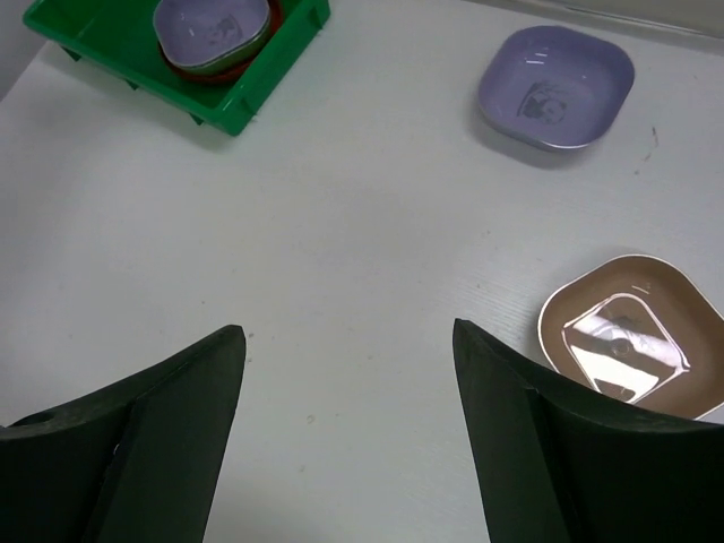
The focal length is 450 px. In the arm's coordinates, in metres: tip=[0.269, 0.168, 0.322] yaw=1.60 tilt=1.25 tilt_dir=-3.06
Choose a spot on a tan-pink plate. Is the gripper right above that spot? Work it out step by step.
Tan-pink plate: at (629, 330)
Spot straight below the gripper: (410, 408)
Offset right in the image ≈ 0.206 m
Offset up in the image ≈ 0.062 m
Image right, in the arm's axes = (cos(yaw), sin(yaw)) = (cos(1.60), sin(1.60)) = (-0.029, 1.000)
Image up, in the arm's axes = (-sin(yaw), cos(yaw)) = (-1.000, -0.029)
Move = offset right × image right + offset up × image up = 0.206 × (-0.029, 1.000) + 0.062 × (-1.000, -0.029) = (-0.068, 0.204) m
New position = tip + move = (0.269, 0.168) + (-0.068, 0.204) = (0.201, 0.372) m
Length of the move = √((-0.068)² + 0.204²) = 0.215 m
Lined up (within 0.02 m)? 0.215 ≥ 0.02, so no
